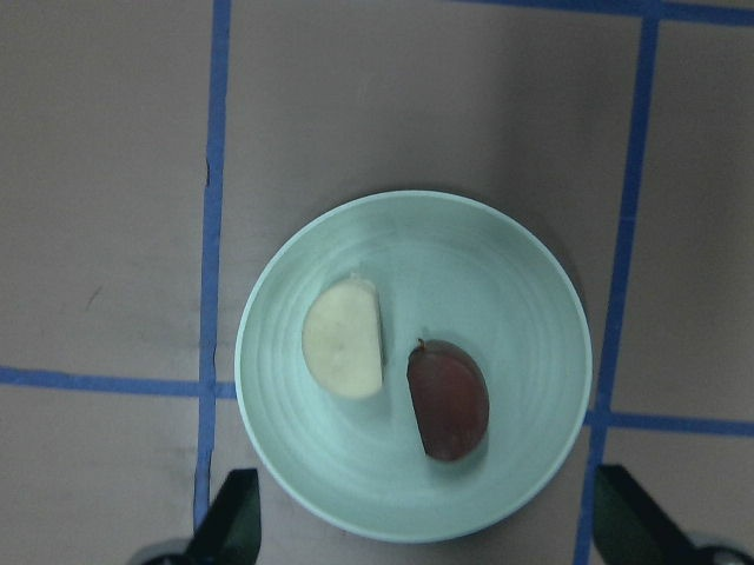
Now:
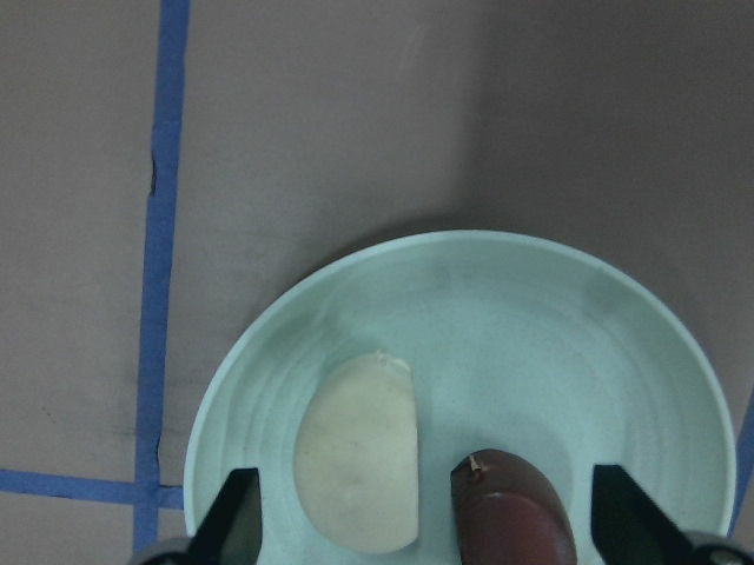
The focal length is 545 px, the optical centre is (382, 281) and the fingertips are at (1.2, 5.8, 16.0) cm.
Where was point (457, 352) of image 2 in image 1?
[407, 277]
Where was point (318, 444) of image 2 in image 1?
[316, 325]
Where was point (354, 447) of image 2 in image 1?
[337, 326]
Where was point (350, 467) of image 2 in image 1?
[336, 339]
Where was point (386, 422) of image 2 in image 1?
[357, 309]
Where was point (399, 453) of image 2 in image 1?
[366, 329]
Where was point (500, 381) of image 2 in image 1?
[436, 295]
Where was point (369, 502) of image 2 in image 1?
[349, 362]
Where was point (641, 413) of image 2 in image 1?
[531, 312]
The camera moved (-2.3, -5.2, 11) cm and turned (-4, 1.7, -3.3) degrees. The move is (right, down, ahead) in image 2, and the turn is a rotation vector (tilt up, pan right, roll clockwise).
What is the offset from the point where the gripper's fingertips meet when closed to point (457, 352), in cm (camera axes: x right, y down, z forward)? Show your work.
Same point in image 1: (407, 277)
Lens distortion: small
Corrected for the turn = (407, 277) rotated by (4, -1.7, 3.3) degrees = (392, 240)
Disparity in y = 240 - 352 = -112 px
Pixels from centre = 240 - 281 = -41 px
Depth = (focal length · move down - pixels from centre · move ahead) / disparity = (545 · (-5.2) - (-41) · 11) / (-112) = (-2834 - (-451)) / (-112) = -2383 / (-112) = 21.3 cm
Right of the camera = (x - centre x) · depth / focal length = (457 - 382) · 21.3 / 545 = 2.9 cm
Down from the camera = (y - centre y) · depth / focal length = (352 - 281) · 21.3 / 545 = 2.8 cm
Offset = (right, down, depth) - fingertips = (2.9, 2.8, 21.3) - (1.2, 5.8, 16.0) = (1.7, -3.0, 5.3) cm
Between the fingers? no
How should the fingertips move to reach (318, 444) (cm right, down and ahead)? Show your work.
Same point in image 1: (316, 325)
Lens distortion: small
Corrected for the turn = (316, 325) rotated by (4, -1.7, 3.3) degrees = (298, 283)
Disparity in y = 283 - 444 = -161 px
Pixels from centre = 283 - 281 = 2 px
Depth = (focal length · move down - pixels from centre · move ahead) / disparity = (545 · (-5.2) - 2 · 11) / (-161) = (-2834 - 22) / (-161) = -2856 / (-161) = 17.7 cm
Right of the camera = (x - centre x) · depth / focal length = (318 - 382) · 17.7 / 545 = -2.1 cm
Down from the camera = (y - centre y) · depth / focal length = (444 - 281) · 17.7 / 545 = 5.3 cm
Offset = (right, down, depth) - fingertips = (-2.1, 5.3, 17.7) - (1.2, 5.8, 16.0) = (-3.3, -0.5, 1.7) cm
Between the fingers? no
